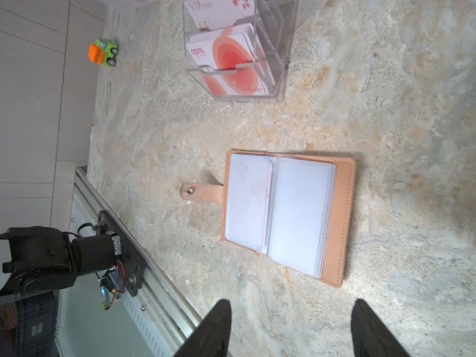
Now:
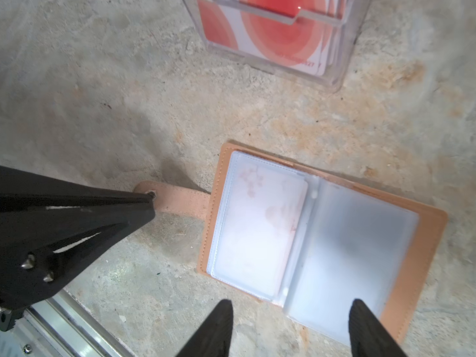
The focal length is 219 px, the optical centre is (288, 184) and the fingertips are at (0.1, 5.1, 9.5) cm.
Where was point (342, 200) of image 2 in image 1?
[290, 168]
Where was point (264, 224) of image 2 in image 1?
[251, 196]
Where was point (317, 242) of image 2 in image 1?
[281, 201]
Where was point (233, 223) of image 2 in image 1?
[235, 201]
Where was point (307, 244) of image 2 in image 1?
[276, 204]
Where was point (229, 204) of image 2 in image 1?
[232, 189]
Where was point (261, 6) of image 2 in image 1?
[226, 69]
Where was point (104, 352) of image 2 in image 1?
[180, 308]
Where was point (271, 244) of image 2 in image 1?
[256, 209]
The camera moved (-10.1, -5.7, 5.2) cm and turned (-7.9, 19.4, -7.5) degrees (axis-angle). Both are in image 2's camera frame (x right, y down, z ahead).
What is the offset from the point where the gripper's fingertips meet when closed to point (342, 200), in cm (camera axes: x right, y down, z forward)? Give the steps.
Same point in image 1: (290, 168)
Lens distortion: small
Without the rotation = (290, 168) rotated by (7.9, -19.4, 7.5) degrees = (217, 130)
Shift in x = 217 - 342 = -125 px
Pixels from centre = 217 - 288 = -71 px
Depth = (focal length * move right - pixels from centre * move ahead) / shift = (219 * (-10.1) - (-71) * 5.2) / (-125) = (-2211.9 - (-369.2)) / (-125) = -1842.7 / (-125) = 14.7 cm
Right of the camera = (x - centre x) * depth / focal length = (342 - 288) * 14.7 / 219 = 3.6 cm
Down from the camera = (y - centre y) * depth / focal length = (200 - 184) * 14.7 / 219 = 1.1 cm
Offset = (right, down, depth) - fingertips = (3.6, 1.1, 14.7) - (0.1, 5.1, 9.5) = (3.5, -4.0, 5.2) cm
Would the fingertips close on that exact spot? no
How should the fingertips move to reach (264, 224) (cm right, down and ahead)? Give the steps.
Same point in image 1: (251, 196)
Lens distortion: small
Without the rotation = (251, 196) rotated by (7.9, -19.4, 7.5) degrees = (167, 154)
Shift in x = 167 - 264 = -97 px
Pixels from centre = 167 - 288 = -121 px
Depth = (focal length * move right - pixels from centre * move ahead) / shift = (219 * (-10.1) - (-121) * 5.2) / (-97) = (-2211.9 - (-629.2)) / (-97) = -1582.7 / (-97) = 16.3 cm
Right of the camera: about -1.8 cm
Down from the camera: about 2.8 cm
Offset = (right, down, depth) - fingertips = (-1.8, 2.8, 16.3) - (0.1, 5.1, 9.5) = (-1.9, -2.3, 6.8) cm
Would the fingertips close on that exact spot? no
